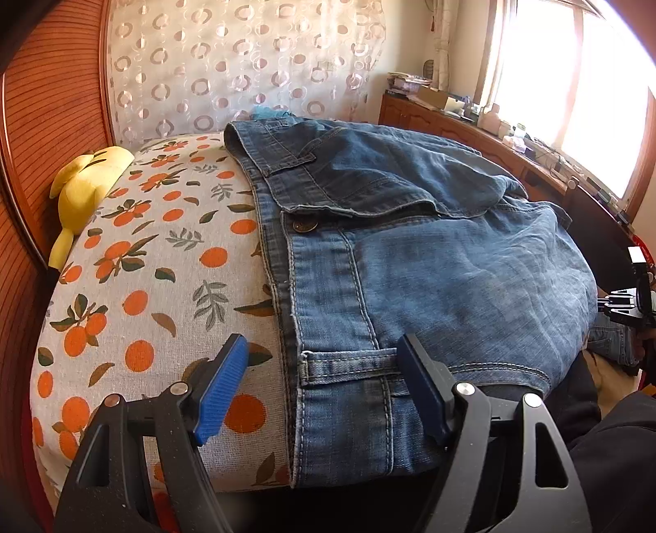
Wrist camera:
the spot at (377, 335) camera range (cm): 11.9
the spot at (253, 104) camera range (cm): 157.5
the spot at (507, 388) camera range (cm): 9.0
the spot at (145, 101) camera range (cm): 118.6
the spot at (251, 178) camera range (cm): 23.7
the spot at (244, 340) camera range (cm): 11.1
